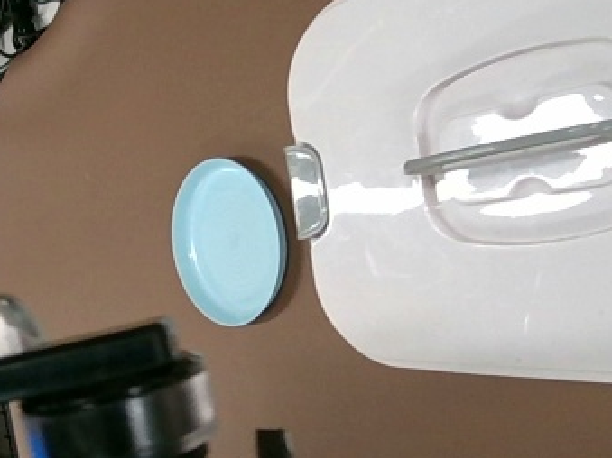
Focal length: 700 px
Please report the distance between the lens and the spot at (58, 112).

The spot at (58, 112) sits about 102.0 cm away.

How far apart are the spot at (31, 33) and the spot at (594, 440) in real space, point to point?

Roughly 93.3 cm in a straight line.

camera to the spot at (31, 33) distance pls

103.9 cm or so.

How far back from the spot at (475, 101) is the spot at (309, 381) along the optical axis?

It's 32.2 cm deeper.

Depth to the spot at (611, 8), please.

Somewhere near 33.6 cm.

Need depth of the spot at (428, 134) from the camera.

About 41.0 cm.

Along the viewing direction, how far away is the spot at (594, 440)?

Its depth is about 51.9 cm.

